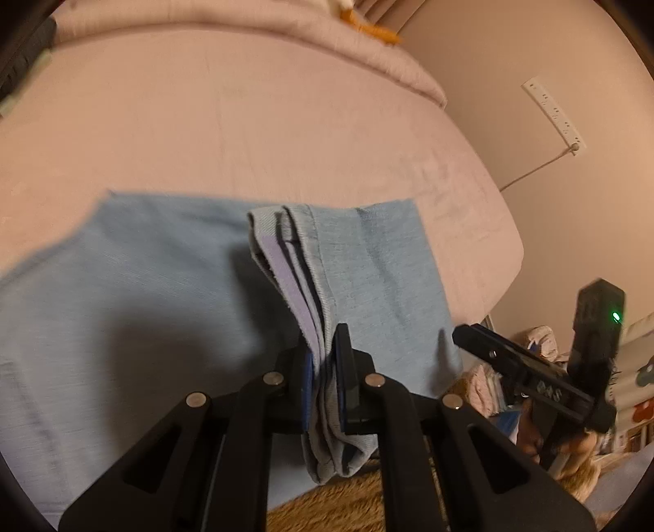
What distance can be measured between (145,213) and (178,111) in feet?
0.47

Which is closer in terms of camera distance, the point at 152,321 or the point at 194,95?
the point at 152,321

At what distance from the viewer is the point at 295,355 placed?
96 millimetres

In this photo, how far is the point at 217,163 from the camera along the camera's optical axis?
0.18 m

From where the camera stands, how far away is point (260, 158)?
0.672 ft

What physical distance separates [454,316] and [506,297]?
3.446 feet

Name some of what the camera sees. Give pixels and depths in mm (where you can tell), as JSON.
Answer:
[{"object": "power strip", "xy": [551, 114]}, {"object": "pink bed", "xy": [245, 122], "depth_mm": 215}]

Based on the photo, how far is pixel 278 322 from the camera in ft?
0.49

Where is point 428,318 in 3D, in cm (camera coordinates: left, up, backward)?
(-8.9, -4.6, -20.8)

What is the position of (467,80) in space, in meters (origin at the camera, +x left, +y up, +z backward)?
(-0.695, 0.930, -0.846)

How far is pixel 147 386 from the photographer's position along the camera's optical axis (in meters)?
0.10

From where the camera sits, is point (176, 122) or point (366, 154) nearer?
point (176, 122)

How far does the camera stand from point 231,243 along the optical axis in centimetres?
15.6

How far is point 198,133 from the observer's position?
0.18m

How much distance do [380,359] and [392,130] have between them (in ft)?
1.23

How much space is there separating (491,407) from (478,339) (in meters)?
0.89

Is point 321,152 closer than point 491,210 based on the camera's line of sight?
Yes

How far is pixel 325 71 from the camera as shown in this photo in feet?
1.22
